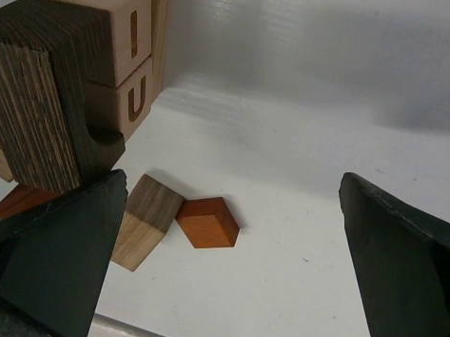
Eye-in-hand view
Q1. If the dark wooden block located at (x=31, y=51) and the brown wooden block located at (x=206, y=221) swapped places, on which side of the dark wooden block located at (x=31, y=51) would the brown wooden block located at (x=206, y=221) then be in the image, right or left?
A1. left

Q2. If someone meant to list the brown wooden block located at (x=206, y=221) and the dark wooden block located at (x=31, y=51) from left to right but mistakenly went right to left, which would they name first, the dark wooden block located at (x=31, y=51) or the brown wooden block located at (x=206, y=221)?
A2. the brown wooden block

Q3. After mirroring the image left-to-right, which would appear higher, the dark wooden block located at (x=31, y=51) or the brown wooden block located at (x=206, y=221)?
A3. the dark wooden block

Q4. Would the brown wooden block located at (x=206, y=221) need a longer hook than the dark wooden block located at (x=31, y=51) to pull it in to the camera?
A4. yes

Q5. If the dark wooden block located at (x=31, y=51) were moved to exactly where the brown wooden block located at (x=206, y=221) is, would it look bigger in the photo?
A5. no

